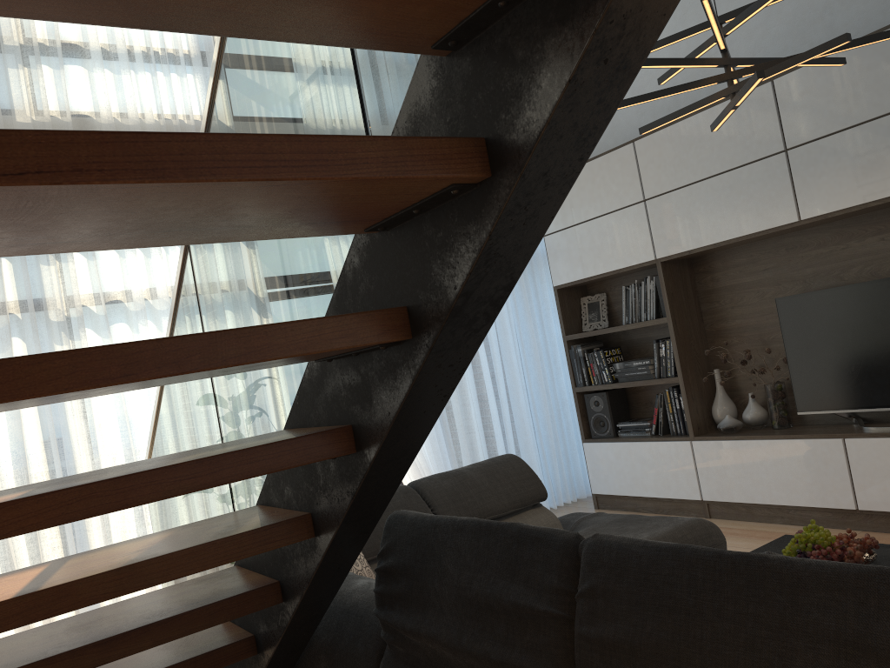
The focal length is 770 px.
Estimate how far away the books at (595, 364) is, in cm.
570.5
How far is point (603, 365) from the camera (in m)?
5.58
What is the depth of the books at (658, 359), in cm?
516.5
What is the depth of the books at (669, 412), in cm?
522.8
